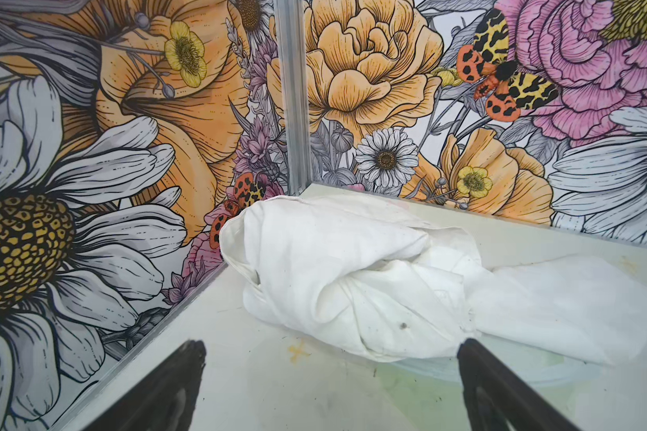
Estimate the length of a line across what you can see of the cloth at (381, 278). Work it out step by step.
Real size ≈ 44.8 cm
Edges: (220, 232), (638, 353)
Size in pixels = √((638 - 220)² + (353 - 232)²) = 435 px
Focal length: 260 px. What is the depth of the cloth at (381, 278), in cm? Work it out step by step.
Depth = focal length · real size / size in pixels = 260 · 44.8 / 435 = 26.8 cm
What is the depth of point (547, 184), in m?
0.447
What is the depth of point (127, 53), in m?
0.266
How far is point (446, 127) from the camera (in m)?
0.471
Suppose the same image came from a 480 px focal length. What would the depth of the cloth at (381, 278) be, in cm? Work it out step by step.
Depth = focal length · real size / size in pixels = 480 · 44.8 / 435 = 49.4 cm
